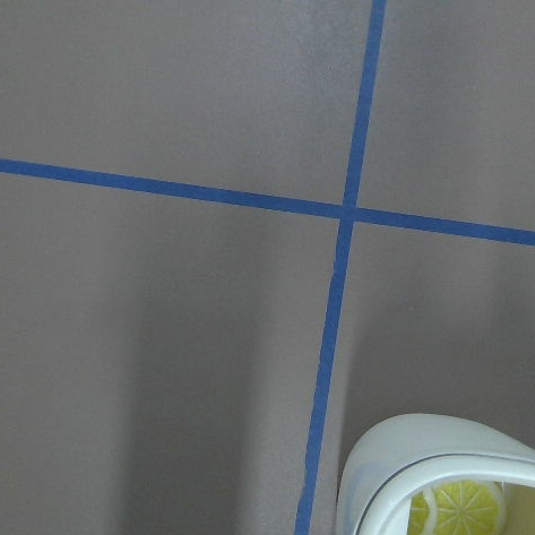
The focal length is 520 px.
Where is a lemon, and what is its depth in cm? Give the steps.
Position in the image: (472, 506)
Endpoints: (437, 511), (505, 511)
Size in pixels = 505 - 437 = 68 px
Real size ≈ 4.7 cm
Depth = focal length * real size / size in pixels = 520 * 4.7 / 68 = 35.9 cm
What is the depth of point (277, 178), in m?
0.39
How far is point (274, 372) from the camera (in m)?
0.38
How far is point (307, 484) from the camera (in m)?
0.37
